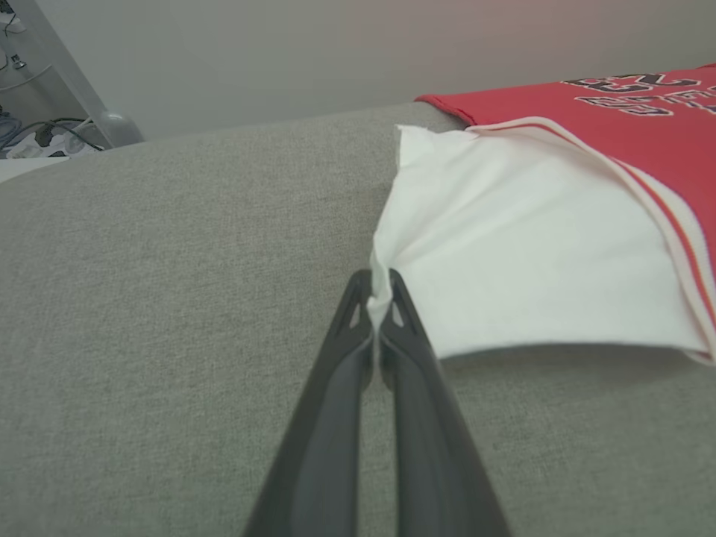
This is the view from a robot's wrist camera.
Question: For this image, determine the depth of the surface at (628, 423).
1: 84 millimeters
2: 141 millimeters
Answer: 2

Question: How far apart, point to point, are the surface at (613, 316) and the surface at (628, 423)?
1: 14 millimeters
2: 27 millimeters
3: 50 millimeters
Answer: 3

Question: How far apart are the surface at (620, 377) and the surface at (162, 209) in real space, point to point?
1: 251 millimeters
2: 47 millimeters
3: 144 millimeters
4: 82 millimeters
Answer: 1

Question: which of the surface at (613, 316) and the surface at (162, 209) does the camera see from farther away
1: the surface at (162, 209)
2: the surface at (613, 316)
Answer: 1

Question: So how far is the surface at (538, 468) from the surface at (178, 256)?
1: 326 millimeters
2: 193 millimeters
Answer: 2

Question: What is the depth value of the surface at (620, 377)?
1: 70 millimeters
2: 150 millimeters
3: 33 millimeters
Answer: 2

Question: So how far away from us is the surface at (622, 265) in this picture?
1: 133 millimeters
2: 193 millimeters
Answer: 1

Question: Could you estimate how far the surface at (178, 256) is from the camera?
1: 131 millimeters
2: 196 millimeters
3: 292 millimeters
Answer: 2

